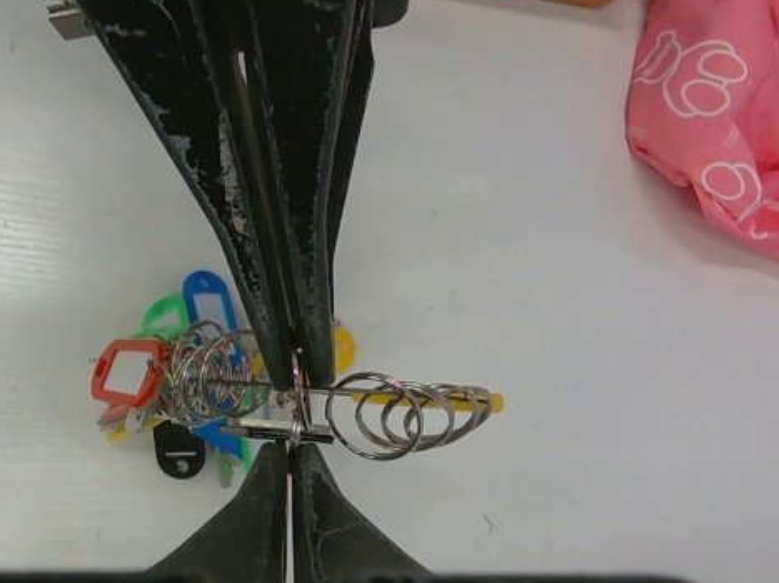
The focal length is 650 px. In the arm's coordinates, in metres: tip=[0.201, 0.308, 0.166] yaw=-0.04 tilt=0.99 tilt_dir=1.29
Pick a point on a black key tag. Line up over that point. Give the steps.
Black key tag: at (179, 450)
Where the gripper would land: (183, 438)
Gap right in the picture ≈ -0.002 m
Gap up in the picture ≈ -0.005 m
Picture right, in the arm's axes = (cos(yaw), sin(yaw)) = (cos(-0.04), sin(-0.04)) = (0.999, -0.040)
Picture up, in the arm's axes = (-sin(yaw), cos(yaw)) = (0.040, 0.999)
Move = gap right * picture right + gap up * picture up = -0.002 * (0.999, -0.040) + (-0.005) * (0.040, 0.999) = (-0.002, -0.005) m
Goal = tip + move = (0.201, 0.308) + (-0.002, -0.005) = (0.199, 0.303) m
Distance to move = sqrt((-0.002)^2 + (-0.005)^2) = 0.005 m
Lined up to begin with (within 0.02 m)? 0.005 < 0.02, so yes
